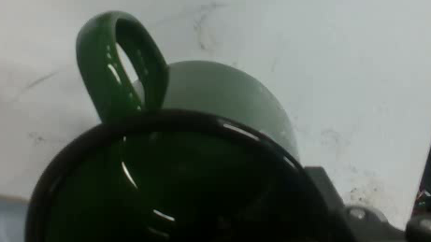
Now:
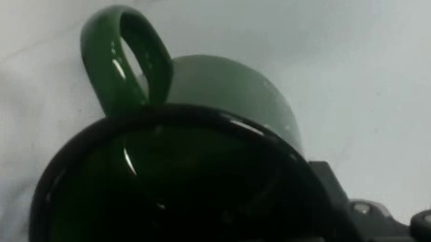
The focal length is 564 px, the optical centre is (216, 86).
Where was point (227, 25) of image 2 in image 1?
[270, 27]
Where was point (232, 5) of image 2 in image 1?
[274, 12]
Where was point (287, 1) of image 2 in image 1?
[316, 10]
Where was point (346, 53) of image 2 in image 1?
[360, 51]
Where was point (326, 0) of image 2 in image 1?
[346, 10]
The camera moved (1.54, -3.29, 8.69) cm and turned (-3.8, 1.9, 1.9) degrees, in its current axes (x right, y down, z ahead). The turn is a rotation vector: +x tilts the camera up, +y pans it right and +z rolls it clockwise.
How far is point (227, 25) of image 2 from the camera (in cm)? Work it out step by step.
In image 1: (270, 27)
Lens distortion: small
Corrected for the turn = (270, 27) rotated by (3.8, -1.9, -1.9) degrees = (249, -12)
Parallax in y = -12 − 25 = -37 px
Pixels from centre = -12 − 86 = -98 px
Depth = (focal length × move down − pixels from centre × move ahead) / parallax = (564 × (-3.29) − (-98) × 8.69) / (-37) = (-1855.56 − (-851.62)) / (-37) = -1003.94 / (-37) = 27.1 cm
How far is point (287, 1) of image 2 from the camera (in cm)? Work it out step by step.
In image 1: (316, 10)
Lens distortion: small
Corrected for the turn = (316, 10) rotated by (3.8, -1.9, -1.9) degrees = (295, -31)
Parallax in y = -31 − 1 = -32 px
Pixels from centre = -31 − 86 = -117 px
Depth = (focal length × move down − pixels from centre × move ahead) / parallax = (564 × (-3.29) − (-117) × 8.69) / (-32) = (-1855.56 − (-1016.73)) / (-32) = -838.83 / (-32) = 26.2 cm
